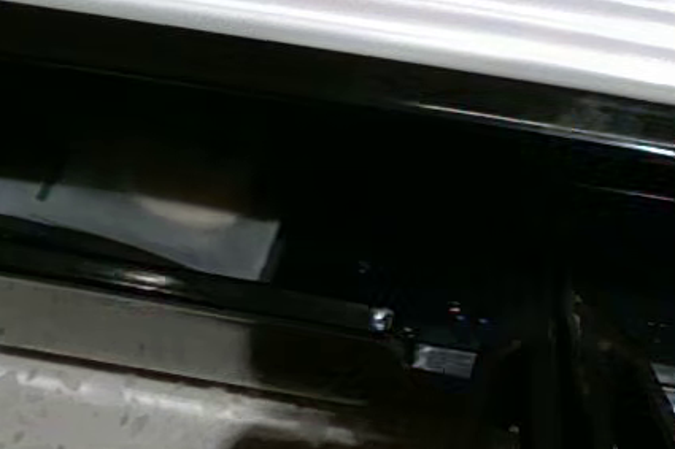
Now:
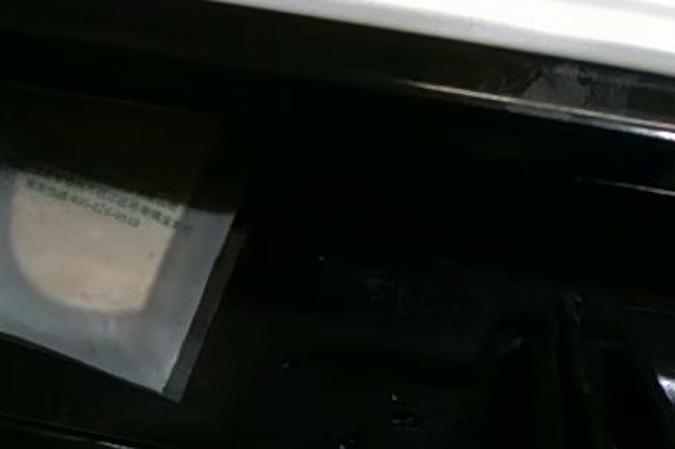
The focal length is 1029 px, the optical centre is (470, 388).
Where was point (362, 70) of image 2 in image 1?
[423, 102]
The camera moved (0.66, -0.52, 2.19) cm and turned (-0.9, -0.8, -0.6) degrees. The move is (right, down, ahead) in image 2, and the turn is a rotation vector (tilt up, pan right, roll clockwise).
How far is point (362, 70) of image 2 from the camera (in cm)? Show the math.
Same point in image 1: (423, 102)
Lens distortion: small
With the camera's turn undone = (423, 102) rotated by (0.9, 0.8, 0.6) degrees = (440, 84)
Parallax in x = 440 - 362 = 78 px
Pixels from centre = 440 - 470 = -30 px
Depth = (focal length * move right - pixels from centre * move ahead) / parallax = (1029 * 0.66 - (-30) * 2.19) / 78 = (679.14 - (-65.7)) / 78 = 744.84 / 78 = 9.5 cm
